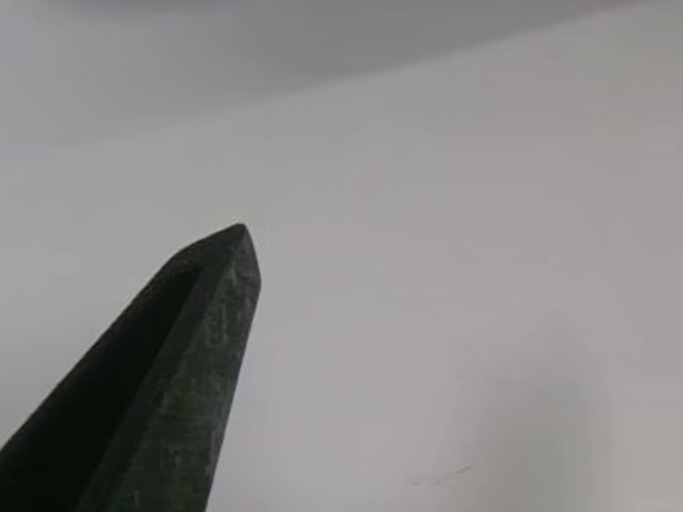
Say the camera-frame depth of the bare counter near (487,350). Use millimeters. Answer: ~261 mm
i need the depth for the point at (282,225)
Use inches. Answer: ~11.6 in
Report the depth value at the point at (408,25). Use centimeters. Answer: ~31.6 cm
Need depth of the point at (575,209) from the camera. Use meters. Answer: ~0.272 m
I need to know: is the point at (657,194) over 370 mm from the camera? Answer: nope
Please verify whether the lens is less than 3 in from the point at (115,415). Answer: nope
